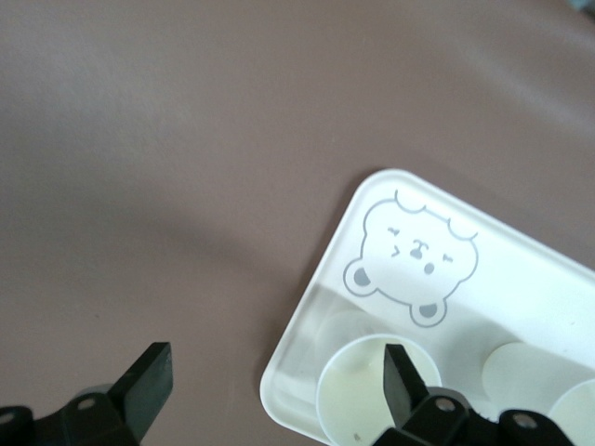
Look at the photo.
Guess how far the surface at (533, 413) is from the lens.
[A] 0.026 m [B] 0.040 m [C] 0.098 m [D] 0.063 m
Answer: C
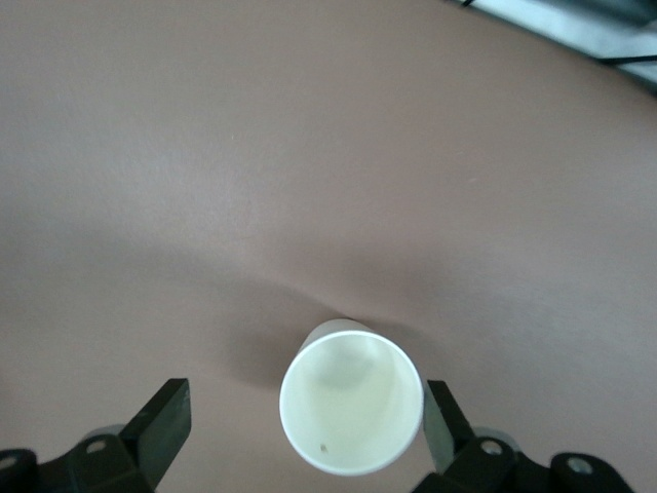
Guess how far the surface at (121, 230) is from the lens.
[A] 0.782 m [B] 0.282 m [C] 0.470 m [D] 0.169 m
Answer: B
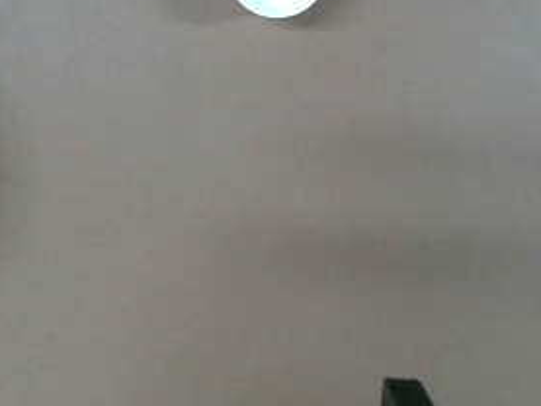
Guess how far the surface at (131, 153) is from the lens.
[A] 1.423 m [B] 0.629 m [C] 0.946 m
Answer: B
